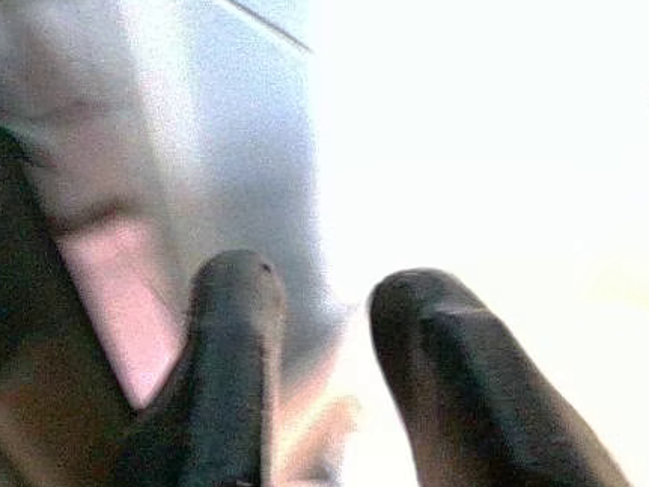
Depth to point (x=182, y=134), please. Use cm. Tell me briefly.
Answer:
Looking through the camera, point (x=182, y=134) is about 28.7 centimetres away.
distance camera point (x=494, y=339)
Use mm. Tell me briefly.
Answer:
In this image, the depth of point (x=494, y=339) is roughly 76 millimetres.
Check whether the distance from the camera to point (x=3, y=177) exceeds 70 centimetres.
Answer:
No.
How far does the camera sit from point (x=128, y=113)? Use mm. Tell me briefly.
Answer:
The camera sees point (x=128, y=113) at a depth of 300 millimetres.
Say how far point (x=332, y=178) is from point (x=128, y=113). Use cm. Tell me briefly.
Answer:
Between point (x=332, y=178) and point (x=128, y=113), the distance is 12.9 centimetres.
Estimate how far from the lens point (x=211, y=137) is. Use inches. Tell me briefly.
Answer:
From the viewpoint of this photo, point (x=211, y=137) is 10.8 inches away.
